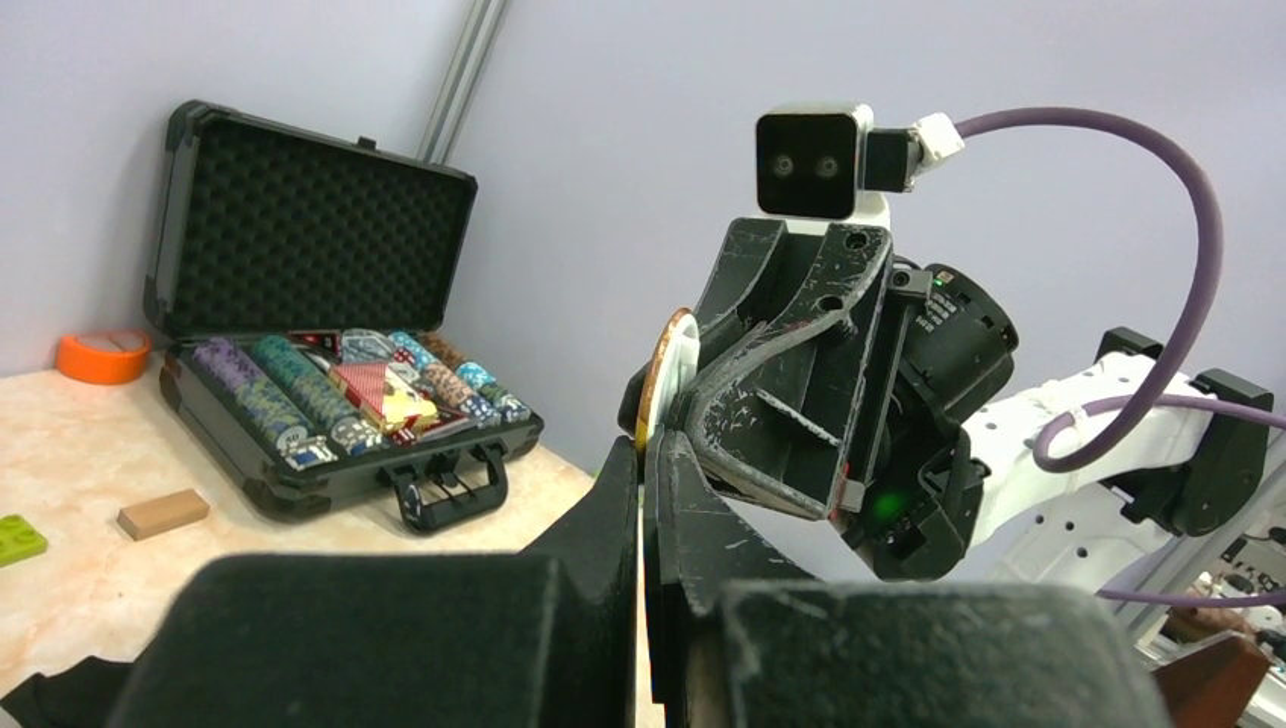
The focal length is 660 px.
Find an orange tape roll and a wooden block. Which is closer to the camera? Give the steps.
Orange tape roll: at (100, 357), depth ≈ 56.9 cm
Wooden block: at (153, 516), depth ≈ 47.3 cm
Depths: 47.3 < 56.9
Closer: wooden block
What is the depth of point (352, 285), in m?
0.739
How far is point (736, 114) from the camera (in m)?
0.750
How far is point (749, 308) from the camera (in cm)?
21.9
